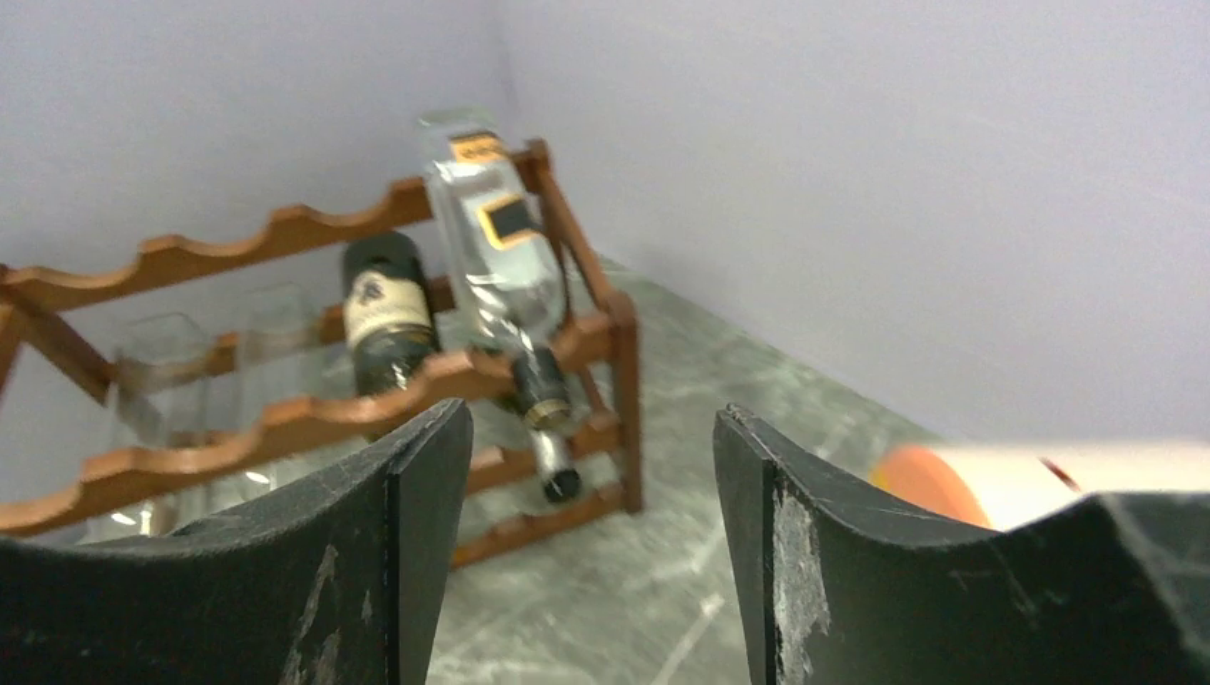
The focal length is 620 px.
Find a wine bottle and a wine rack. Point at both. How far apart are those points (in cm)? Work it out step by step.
Wine bottle: at (393, 338), depth: about 48.5 cm
Wine rack: at (127, 474), depth: about 34.1 cm
Difference across the image: about 12.3 cm
Depth difference = 48.5 - 34.1 = 14.4 cm
Distance = sqrt(difference across the image^2 + depth difference^2) = sqrt(12.3^2 + 14.4^2) = 18.9 cm
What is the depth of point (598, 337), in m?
0.396
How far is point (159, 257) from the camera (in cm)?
47.2
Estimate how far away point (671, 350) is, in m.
0.719
